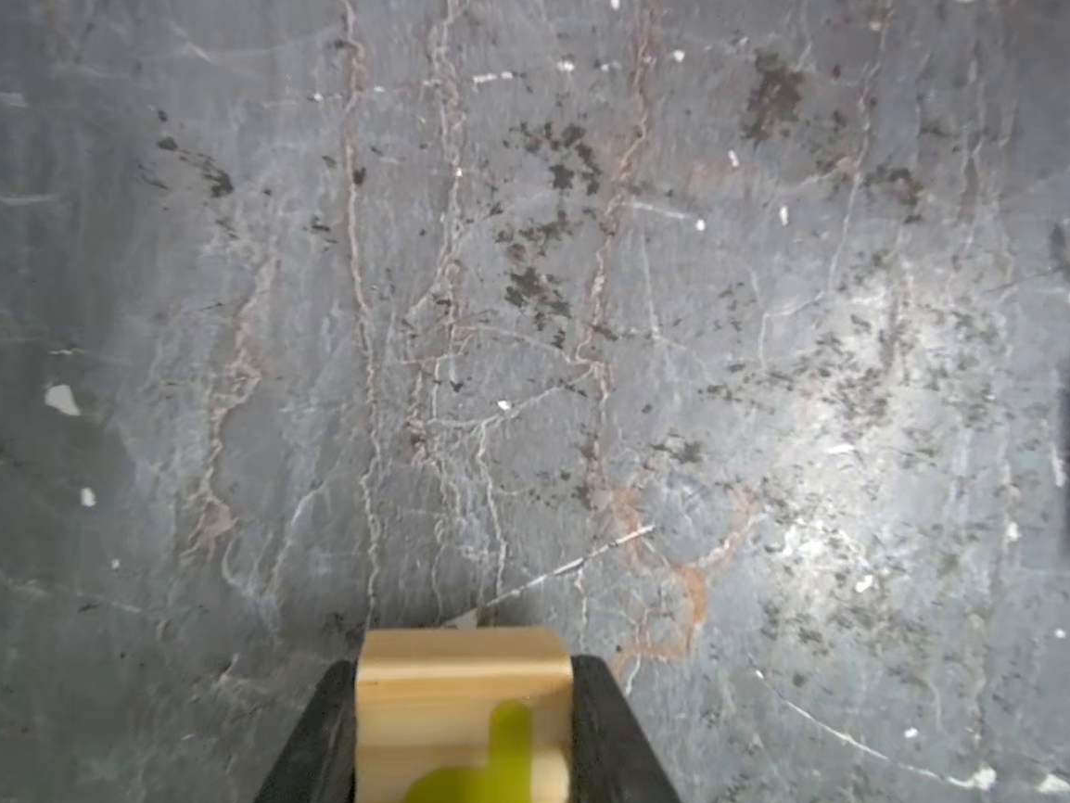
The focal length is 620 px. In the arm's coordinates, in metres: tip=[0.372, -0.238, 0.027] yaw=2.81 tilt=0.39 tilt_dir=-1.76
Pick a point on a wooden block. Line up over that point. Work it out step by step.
Wooden block: pixel (461, 784)
Spot straight below the gripper: (468, 704)
Offset right in the picture ≈ 0.000 m
Offset up in the picture ≈ -0.001 m
Picture right, in the arm's axes = (cos(yaw), sin(yaw)) = (cos(2.81), sin(2.81)) = (-0.946, 0.326)
Picture up, in the arm's axes = (-sin(yaw), cos(yaw)) = (-0.326, -0.946)
Move = offset right · picture right + offset up · picture up = 0.000 · (-0.946, 0.326) + (-0.001) · (-0.326, -0.946) = (0.000, 0.001) m
Target = tip + move = (0.372, -0.238) + (0.000, 0.001) = (0.372, -0.237) m
Length of the move = √(0.000² + 0.001²) = 0.001 m
Lined up before moving (within 0.02 m)? 0.001 < 0.02, so yes
